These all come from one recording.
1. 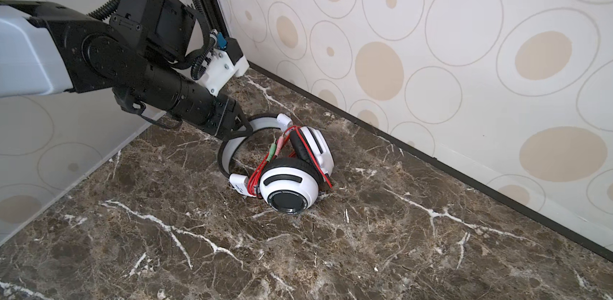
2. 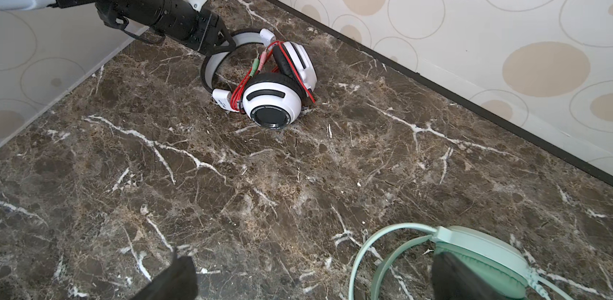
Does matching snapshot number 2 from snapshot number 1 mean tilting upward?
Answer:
no
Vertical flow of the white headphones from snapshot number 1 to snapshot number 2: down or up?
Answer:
up
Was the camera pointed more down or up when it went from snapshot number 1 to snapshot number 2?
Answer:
down
